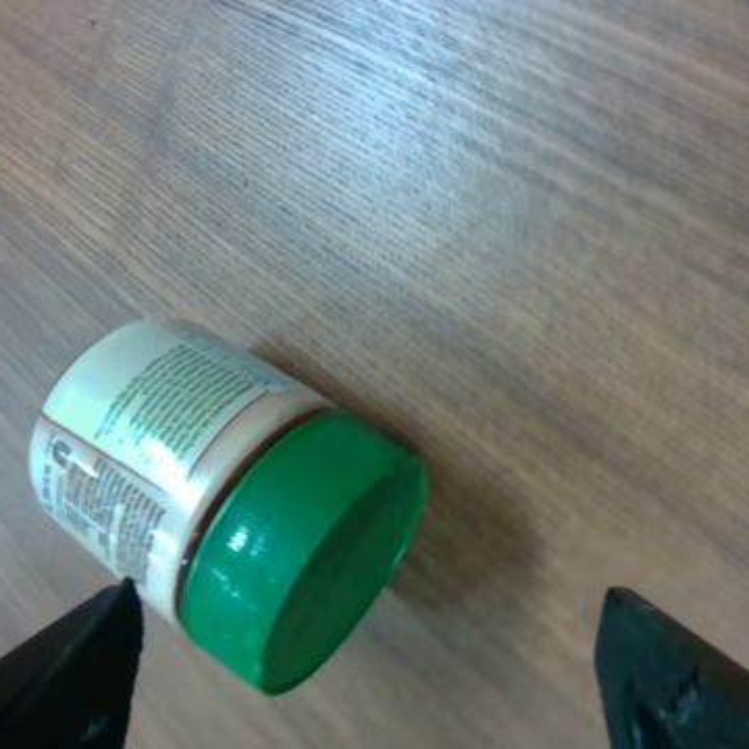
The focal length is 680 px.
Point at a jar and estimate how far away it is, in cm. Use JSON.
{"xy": [234, 492], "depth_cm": 13.9}
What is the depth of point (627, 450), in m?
0.160
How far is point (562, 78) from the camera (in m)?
0.162
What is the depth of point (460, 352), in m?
0.179
